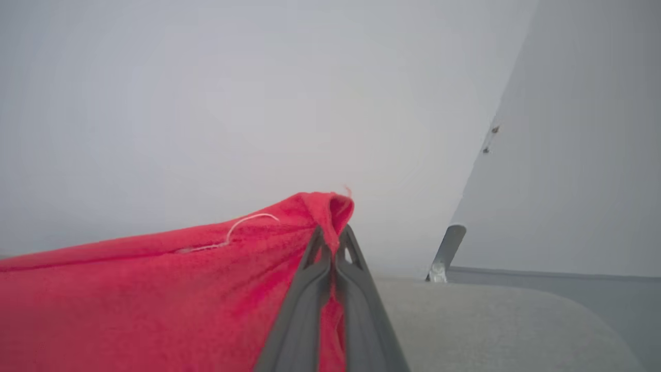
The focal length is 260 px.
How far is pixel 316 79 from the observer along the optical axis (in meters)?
0.310

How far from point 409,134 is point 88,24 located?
409 mm

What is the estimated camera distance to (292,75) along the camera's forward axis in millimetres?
307

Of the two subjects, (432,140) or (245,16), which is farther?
(432,140)

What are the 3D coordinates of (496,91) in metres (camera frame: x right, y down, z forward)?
(0.206, -0.117, 0.311)

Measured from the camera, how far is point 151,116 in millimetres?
344

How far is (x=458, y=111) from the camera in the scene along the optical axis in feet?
1.079

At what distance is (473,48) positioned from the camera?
28.2 cm

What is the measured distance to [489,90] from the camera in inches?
12.24

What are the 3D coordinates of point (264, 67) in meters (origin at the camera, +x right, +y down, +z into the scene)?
(-0.077, -0.140, 0.303)

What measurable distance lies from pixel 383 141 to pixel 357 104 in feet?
0.220

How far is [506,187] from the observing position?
1.497 feet

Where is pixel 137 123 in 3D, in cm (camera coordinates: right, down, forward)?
(-26.8, -8.7, 35.0)

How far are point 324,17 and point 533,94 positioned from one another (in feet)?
1.010

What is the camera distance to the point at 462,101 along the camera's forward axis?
32.1 cm

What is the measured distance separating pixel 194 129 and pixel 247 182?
10.8 cm

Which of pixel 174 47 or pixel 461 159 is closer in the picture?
pixel 174 47

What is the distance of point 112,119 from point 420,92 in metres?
0.416

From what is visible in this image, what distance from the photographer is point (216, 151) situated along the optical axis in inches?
14.84

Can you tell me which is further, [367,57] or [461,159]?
[461,159]

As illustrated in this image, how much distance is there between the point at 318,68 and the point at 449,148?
0.695ft
